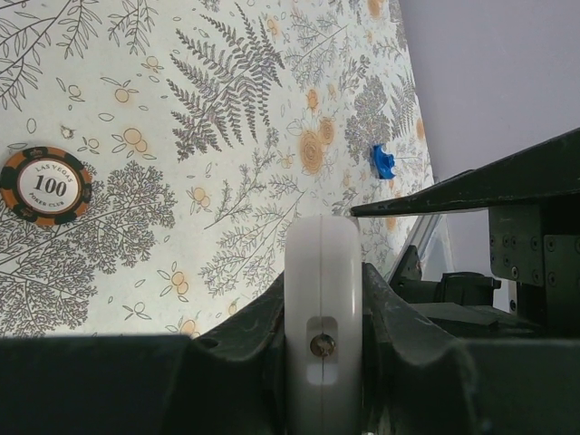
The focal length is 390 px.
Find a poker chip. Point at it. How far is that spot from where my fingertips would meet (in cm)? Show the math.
Where the fingertips would meet: at (334, 270), depth ≈ 14.9 cm
Poker chip: at (45, 180), depth ≈ 19.3 cm
Forward = object depth − fingertip depth = 19.3 − 14.9 = 4.4 cm
Right of the fingertips ≈ -14.5 cm
Down from the fingertips ≈ -3.9 cm
Distance = √(forward² + right² + down²) = √(4.4² + (-14.5)² + (-3.9)²) = 15.6 cm
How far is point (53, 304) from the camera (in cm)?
19.8
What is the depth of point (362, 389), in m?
0.080
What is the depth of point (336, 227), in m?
0.082
